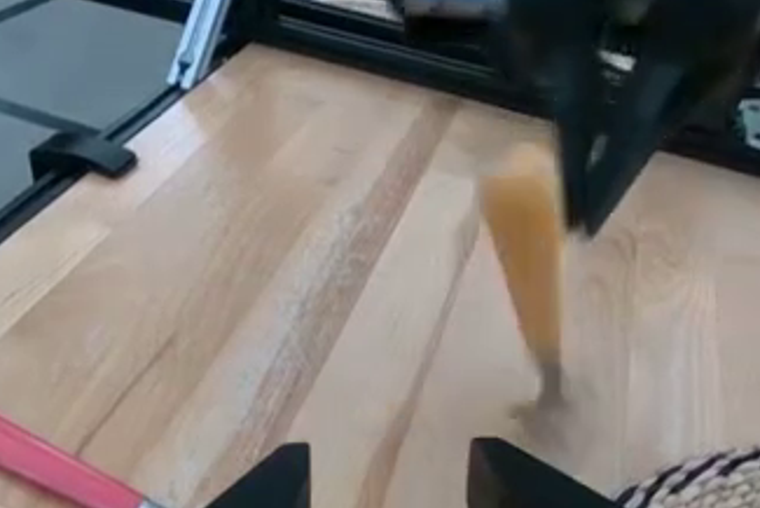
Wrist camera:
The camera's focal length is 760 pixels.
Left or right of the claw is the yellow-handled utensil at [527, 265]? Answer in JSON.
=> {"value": "right"}
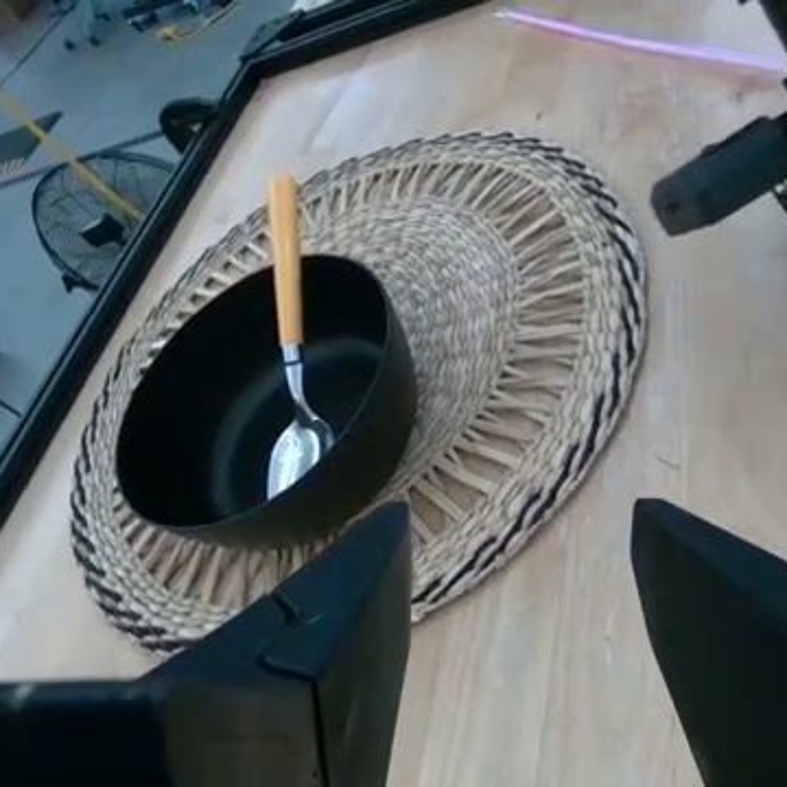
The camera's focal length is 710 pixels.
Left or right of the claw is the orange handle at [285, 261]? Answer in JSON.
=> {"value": "left"}
